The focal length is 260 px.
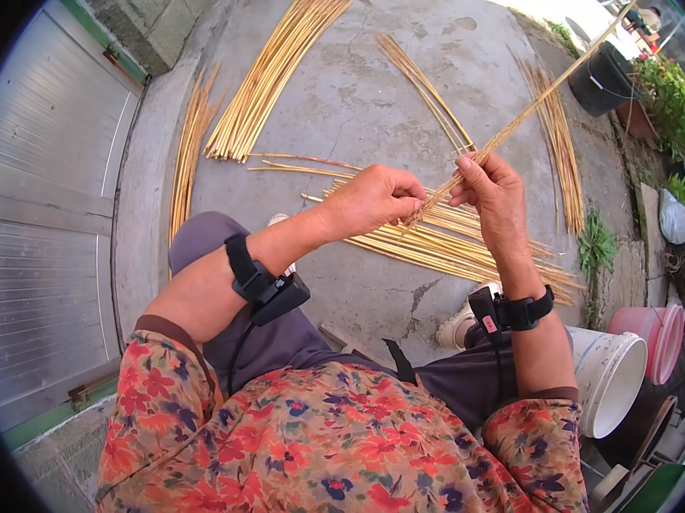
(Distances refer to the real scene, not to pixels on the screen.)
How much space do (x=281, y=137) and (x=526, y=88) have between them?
40.68 inches

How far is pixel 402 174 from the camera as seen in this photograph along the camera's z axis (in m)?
0.258

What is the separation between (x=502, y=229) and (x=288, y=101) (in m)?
0.750

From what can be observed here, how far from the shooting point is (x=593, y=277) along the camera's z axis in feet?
2.204

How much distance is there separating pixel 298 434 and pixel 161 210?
76.0cm

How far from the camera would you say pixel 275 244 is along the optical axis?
0.774 ft

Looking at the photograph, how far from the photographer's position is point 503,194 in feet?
0.735

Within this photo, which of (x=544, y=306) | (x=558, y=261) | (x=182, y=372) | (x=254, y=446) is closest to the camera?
(x=254, y=446)

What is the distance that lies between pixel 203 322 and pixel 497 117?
1015 mm

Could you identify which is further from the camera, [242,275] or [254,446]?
[242,275]

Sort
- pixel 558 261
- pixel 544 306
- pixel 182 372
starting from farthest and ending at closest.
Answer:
pixel 558 261
pixel 544 306
pixel 182 372

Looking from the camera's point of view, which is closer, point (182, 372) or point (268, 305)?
point (182, 372)

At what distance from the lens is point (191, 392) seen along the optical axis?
18.1cm

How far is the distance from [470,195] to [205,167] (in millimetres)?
761

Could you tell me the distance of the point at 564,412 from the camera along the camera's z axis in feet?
0.537

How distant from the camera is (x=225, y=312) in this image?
0.239 meters

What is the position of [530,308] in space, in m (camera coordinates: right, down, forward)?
(0.200, 0.056, 0.225)

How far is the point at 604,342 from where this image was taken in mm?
407

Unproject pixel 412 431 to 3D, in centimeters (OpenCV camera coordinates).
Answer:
(6.4, 16.7, 20.4)

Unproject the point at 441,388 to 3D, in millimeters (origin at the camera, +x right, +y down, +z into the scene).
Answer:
(157, 214, 365)

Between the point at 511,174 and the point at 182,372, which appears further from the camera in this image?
the point at 511,174

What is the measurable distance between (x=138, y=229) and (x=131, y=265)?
118 millimetres

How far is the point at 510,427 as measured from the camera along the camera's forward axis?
0.652ft
